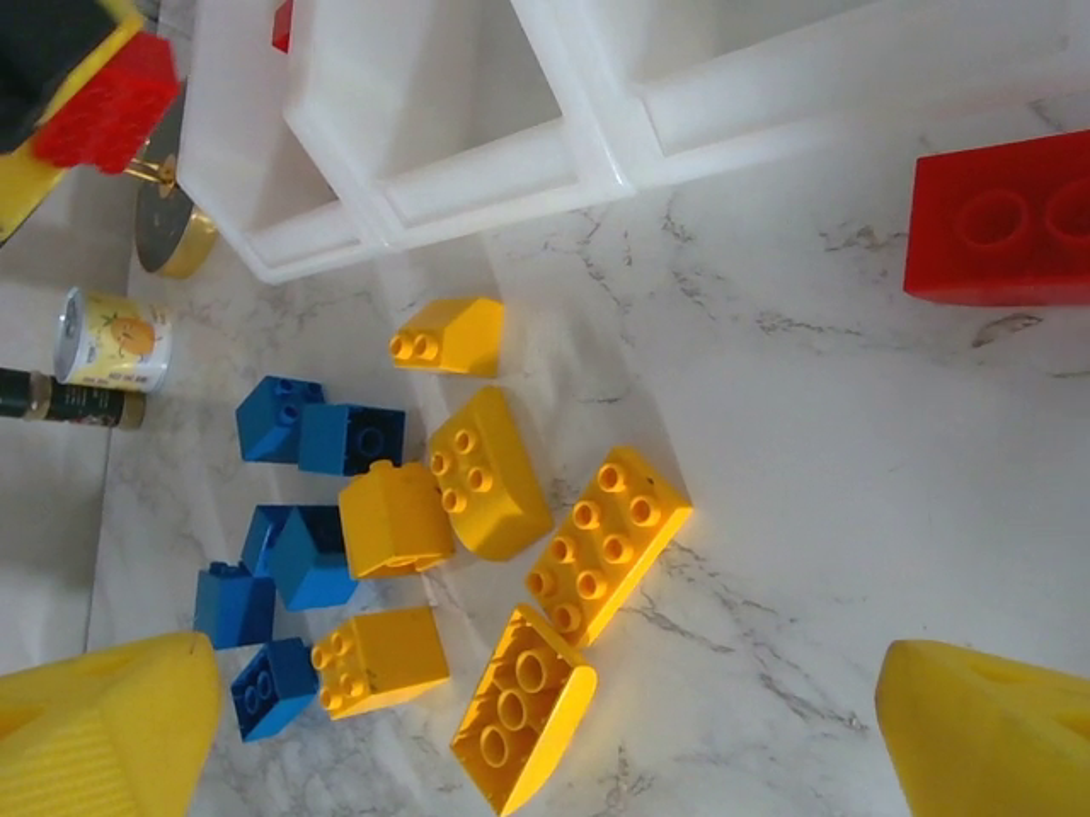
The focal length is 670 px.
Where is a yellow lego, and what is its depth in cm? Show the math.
Pixel: (535, 690)
Edge pixels: (475, 691), (571, 739)
Size in pixels = sqrt((571 - 475)^2 + (739 - 691)^2) = 107 px
Real size: about 3.7 cm
Depth = focal length * real size / size in pixels = 670 * 3.7 / 107 = 23.2 cm
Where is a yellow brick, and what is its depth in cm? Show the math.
Pixel: (380, 659)
Edge pixels: (320, 675), (441, 644)
Size in pixels = sqrt((441 - 320)^2 + (675 - 644)^2) = 125 px
Real size: about 4.9 cm
Depth = focal length * real size / size in pixels = 670 * 4.9 / 125 = 26.3 cm
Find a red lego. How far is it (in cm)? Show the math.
Pixel: (1000, 213)
Edge pixels: (997, 147), (997, 305)
Size in pixels = 305 - 147 = 158 px
Real size: about 3.4 cm
Depth = focal length * real size / size in pixels = 670 * 3.4 / 158 = 14.4 cm
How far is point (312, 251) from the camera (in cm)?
31.7
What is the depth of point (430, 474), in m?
0.29
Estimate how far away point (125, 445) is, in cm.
58.5
